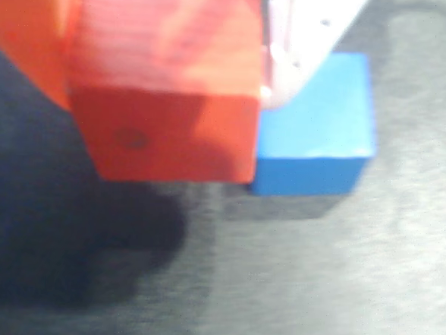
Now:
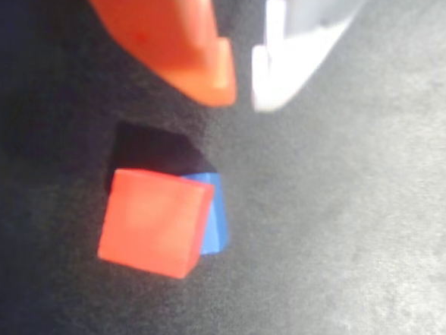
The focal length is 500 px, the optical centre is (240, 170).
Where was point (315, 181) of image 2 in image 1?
out of view
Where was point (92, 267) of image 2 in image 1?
[157, 232]
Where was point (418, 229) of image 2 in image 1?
out of view
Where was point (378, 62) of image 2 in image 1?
out of view
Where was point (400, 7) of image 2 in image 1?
out of view
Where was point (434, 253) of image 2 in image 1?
out of view
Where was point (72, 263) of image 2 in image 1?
[123, 231]
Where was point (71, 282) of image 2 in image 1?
[124, 260]
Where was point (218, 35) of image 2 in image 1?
out of view
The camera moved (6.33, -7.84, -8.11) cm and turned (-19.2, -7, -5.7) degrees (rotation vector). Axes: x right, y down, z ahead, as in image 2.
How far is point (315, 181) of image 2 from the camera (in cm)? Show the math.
Same point in image 1: out of view, so can't triangulate
Depth ≈ 22.3 cm
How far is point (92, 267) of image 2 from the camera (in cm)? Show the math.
Same point in image 1: (157, 232)
Lens distortion: small
Corrected for the turn = (157, 232) rotated by (19.2, 7, 5.7) degrees = (221, 57)
Parallax in y = 57 - 267 = -210 px
Pixels from centre = 57 - 170 = -113 px
Depth = (focal length × move down - pixels from centre × move ahead) / parallax = (500 × (-7.84) - (-113) × (-8.11)) / (-210) = (-3920 - 916.43) / (-210) = -4836.43 / (-210) = 23.0 cm
